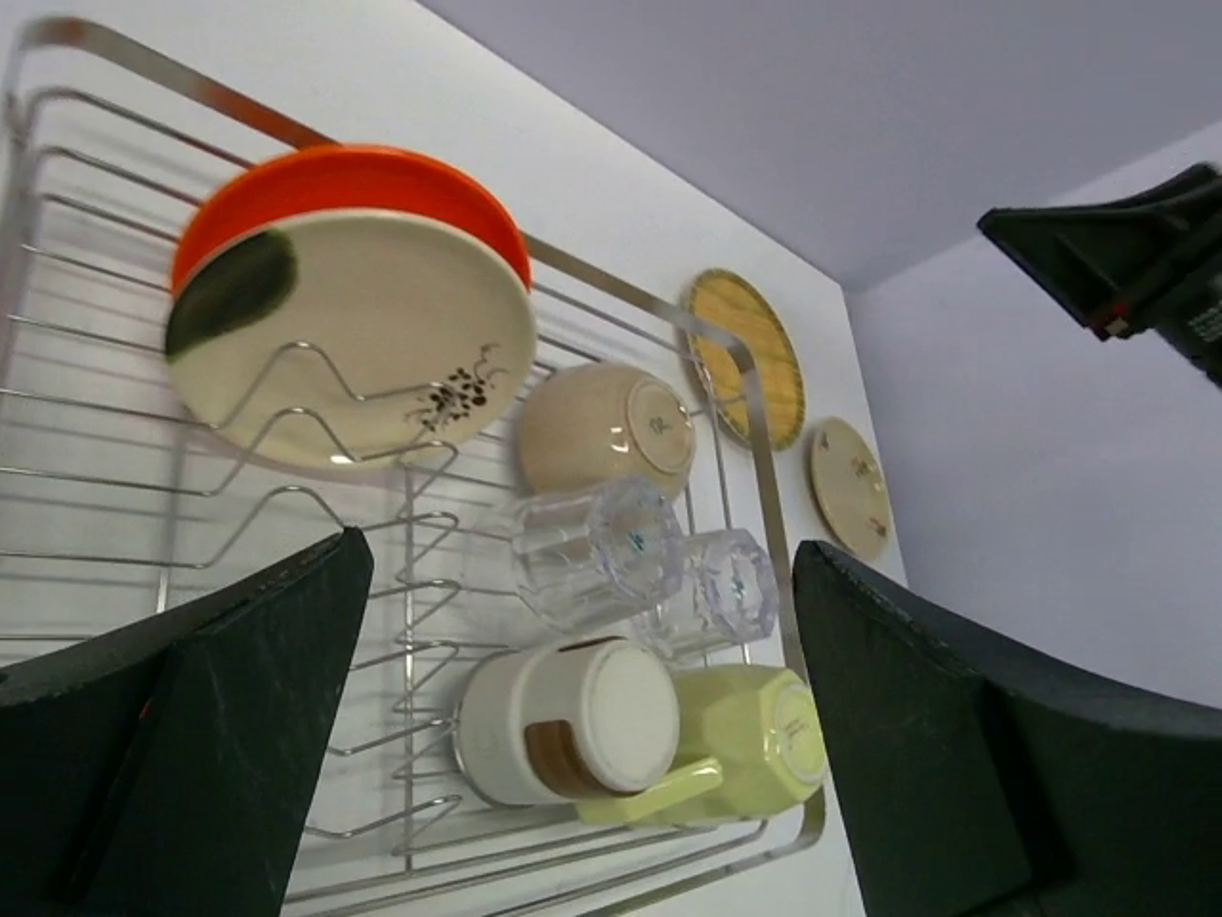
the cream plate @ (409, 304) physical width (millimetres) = 148
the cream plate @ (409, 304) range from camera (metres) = 0.315
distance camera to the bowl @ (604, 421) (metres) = 0.421
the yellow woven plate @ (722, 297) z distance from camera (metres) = 0.702
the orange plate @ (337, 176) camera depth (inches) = 10.8
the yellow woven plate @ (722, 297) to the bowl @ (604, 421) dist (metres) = 0.329
